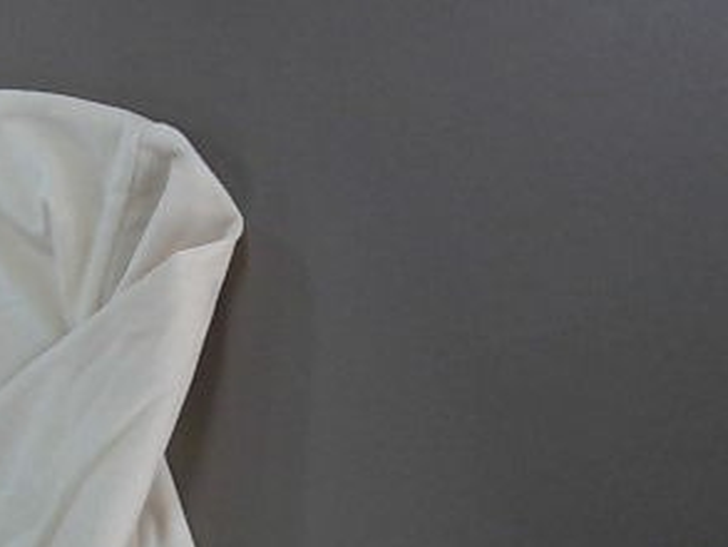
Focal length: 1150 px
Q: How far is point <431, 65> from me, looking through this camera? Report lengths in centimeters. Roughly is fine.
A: 36 centimeters
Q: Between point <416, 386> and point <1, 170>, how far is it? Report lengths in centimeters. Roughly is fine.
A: 17 centimeters
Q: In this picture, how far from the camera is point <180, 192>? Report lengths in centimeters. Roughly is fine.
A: 37 centimeters
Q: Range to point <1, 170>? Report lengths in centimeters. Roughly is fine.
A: 40 centimeters
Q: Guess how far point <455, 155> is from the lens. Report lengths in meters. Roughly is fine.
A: 0.35 meters
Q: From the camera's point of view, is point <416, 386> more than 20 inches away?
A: No
